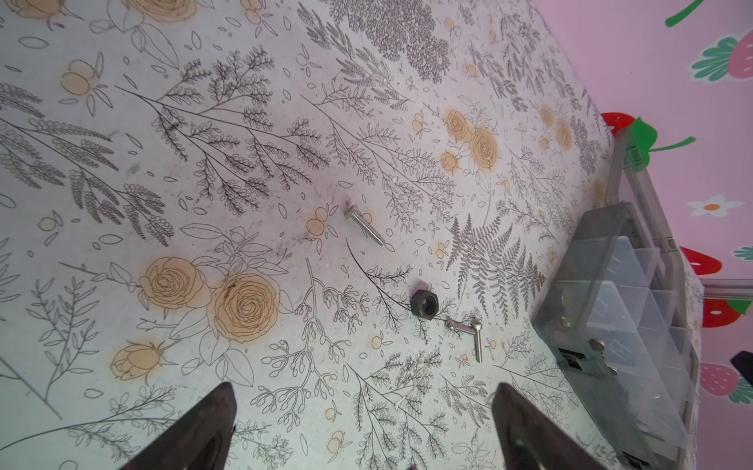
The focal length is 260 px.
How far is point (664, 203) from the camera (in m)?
0.508
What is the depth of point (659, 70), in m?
0.359
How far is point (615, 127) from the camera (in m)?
0.429
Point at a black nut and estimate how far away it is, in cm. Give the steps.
Position in the image: (424, 302)
Opposite edges: (410, 299), (439, 309)
Span in the image = √((439 − 410)² + (309 − 299)²) = 31 px
Physical span ≈ 2.6 cm
Distance = focal length × physical span ÷ span in the image = 260 × 2.6 ÷ 31 = 21.8 cm
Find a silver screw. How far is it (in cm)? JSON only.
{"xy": [351, 214], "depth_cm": 19.3}
